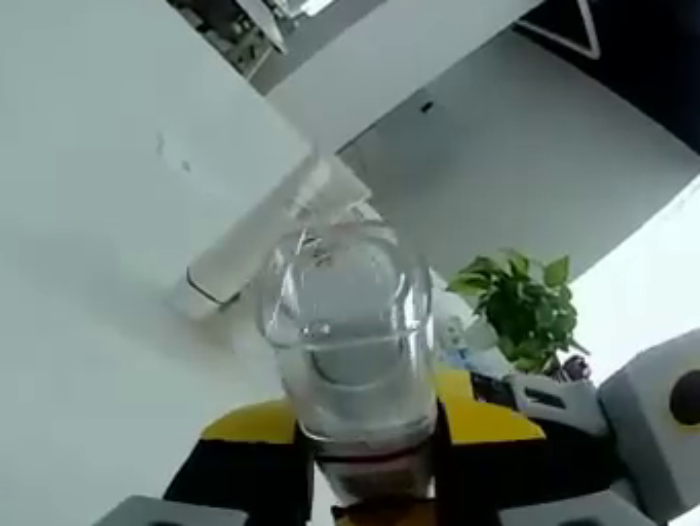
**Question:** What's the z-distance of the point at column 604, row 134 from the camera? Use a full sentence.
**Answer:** The distance from the camera to the point at column 604, row 134 comes out to 2.57 metres.

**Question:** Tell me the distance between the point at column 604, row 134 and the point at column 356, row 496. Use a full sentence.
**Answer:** The vector from the point at column 604, row 134 to the point at column 356, row 496 has a length of 3.18 metres.

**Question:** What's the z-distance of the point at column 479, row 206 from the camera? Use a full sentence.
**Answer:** The point at column 479, row 206 lies at roughly 2.92 metres from the camera.

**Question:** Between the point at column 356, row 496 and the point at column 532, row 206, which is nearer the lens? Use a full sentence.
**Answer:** Depth-wise, of the point at column 532, row 206 and the point at column 356, row 496, the nearer is the point at column 356, row 496.

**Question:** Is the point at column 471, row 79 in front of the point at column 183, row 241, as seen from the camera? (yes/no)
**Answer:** no

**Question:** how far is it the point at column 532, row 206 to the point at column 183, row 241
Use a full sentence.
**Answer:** In the real scene, the point at column 532, row 206 and the point at column 183, row 241 are separated by 2.70 metres, point to point.

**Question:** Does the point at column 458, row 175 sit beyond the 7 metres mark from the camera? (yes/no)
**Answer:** no

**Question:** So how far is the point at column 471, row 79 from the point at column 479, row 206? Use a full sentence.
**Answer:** Going straight from the point at column 471, row 79 to the point at column 479, row 206 covers 1.31 metres.

